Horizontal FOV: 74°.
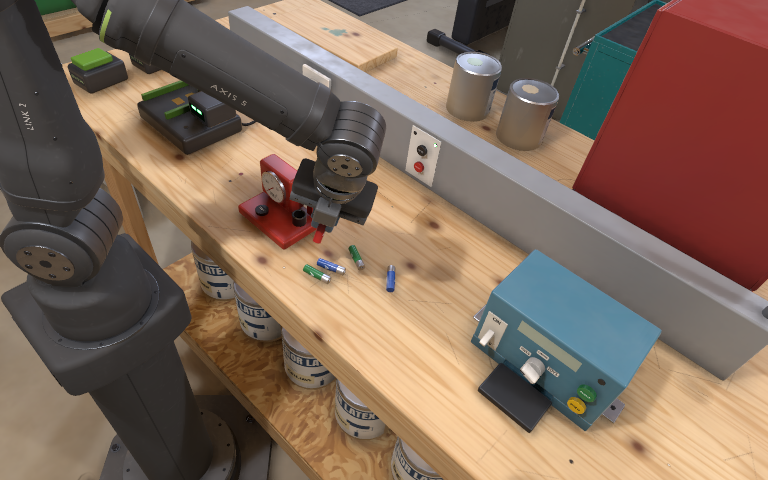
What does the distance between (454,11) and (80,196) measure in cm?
380.1

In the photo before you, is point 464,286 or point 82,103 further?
point 82,103

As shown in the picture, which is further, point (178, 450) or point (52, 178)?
point (178, 450)

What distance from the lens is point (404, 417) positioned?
2.307 ft

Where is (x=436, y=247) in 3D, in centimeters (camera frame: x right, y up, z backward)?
(9.5, -1.4, -92.0)

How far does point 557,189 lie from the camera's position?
86.1 cm

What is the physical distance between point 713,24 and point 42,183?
854 millimetres

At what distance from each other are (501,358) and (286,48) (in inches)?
31.47

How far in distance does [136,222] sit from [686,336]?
4.608ft

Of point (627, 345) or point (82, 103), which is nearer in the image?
point (627, 345)

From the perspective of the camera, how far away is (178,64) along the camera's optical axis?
19.62 inches

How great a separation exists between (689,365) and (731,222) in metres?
0.230

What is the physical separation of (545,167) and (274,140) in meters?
0.593

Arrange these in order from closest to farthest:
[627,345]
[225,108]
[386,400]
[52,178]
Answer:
[52,178]
[627,345]
[386,400]
[225,108]

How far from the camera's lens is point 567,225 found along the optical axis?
0.836 meters

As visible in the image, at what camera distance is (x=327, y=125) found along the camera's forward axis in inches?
21.81

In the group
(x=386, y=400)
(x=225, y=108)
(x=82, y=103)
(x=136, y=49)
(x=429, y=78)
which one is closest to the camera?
(x=136, y=49)

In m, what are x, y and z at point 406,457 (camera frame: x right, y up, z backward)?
(0.051, -0.490, -1.144)

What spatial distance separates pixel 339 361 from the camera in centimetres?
76.4

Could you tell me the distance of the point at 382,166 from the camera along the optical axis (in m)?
1.065

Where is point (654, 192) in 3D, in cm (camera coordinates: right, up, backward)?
(43.2, 7.6, -81.2)

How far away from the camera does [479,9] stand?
3197mm

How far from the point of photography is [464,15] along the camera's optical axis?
3.230 meters
